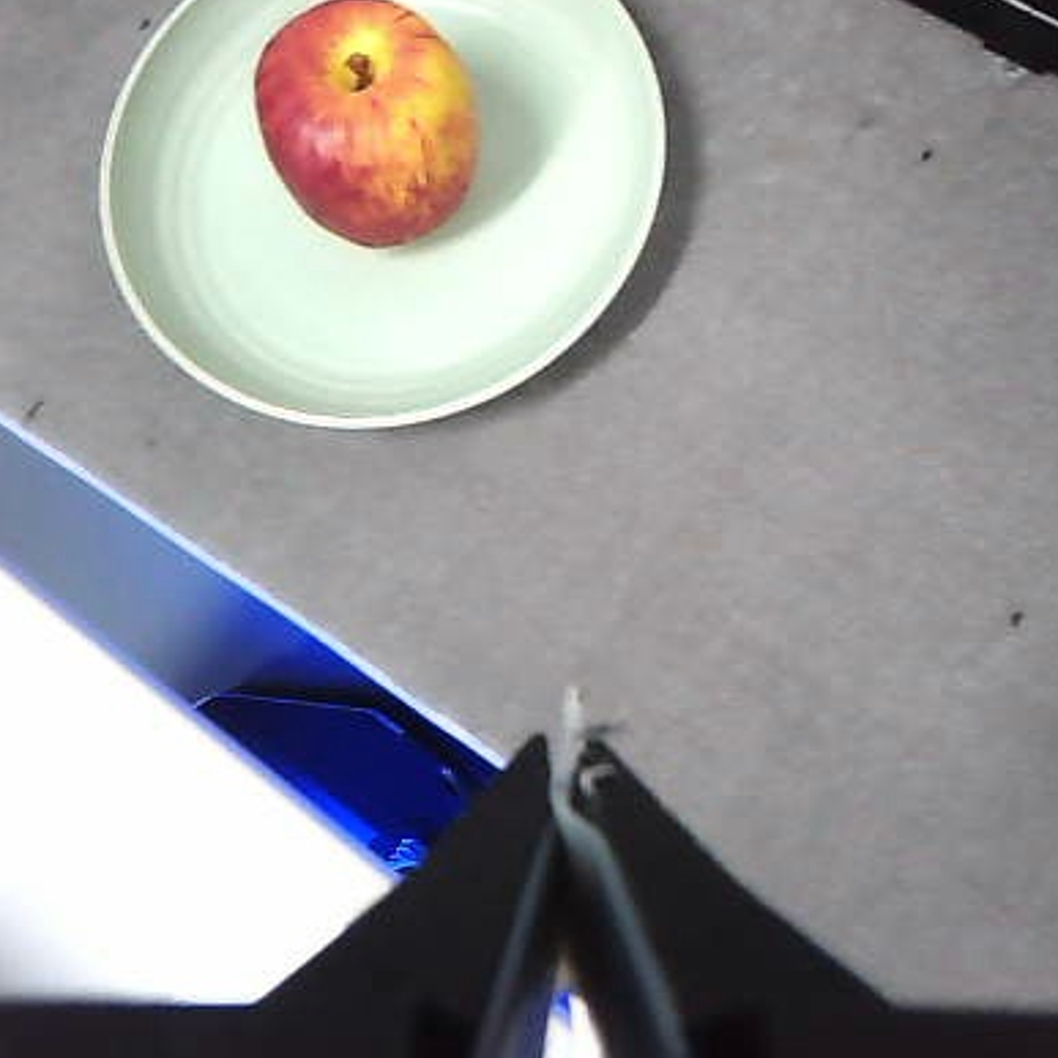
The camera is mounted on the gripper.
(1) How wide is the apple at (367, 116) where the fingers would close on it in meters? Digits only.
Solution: 0.067
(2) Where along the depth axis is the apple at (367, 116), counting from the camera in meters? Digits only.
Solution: 0.382
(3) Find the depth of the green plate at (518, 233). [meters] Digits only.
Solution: 0.437
